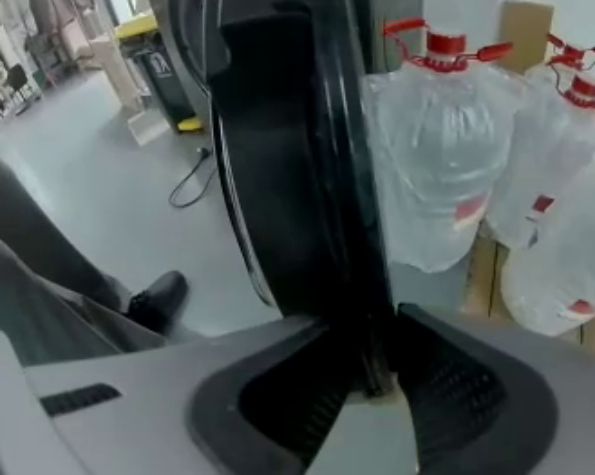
The camera sees the spot at x=523, y=163 at a depth of 19.9 inches.
The spot at x=127, y=230 is at a depth of 41.0 inches.
In this image, the depth of the spot at x=156, y=264 is roughly 36.4 inches.
distance from the spot at x=199, y=210 to the spot at x=409, y=76 is roughly 33.4 inches
The camera depth at the spot at x=196, y=241 is 36.9 inches.
Seen from the camera, the spot at x=409, y=76 lies at a depth of 14.4 inches.
When the spot at x=199, y=210 and the spot at x=594, y=268 are compared by camera distance, the farther is the spot at x=199, y=210.
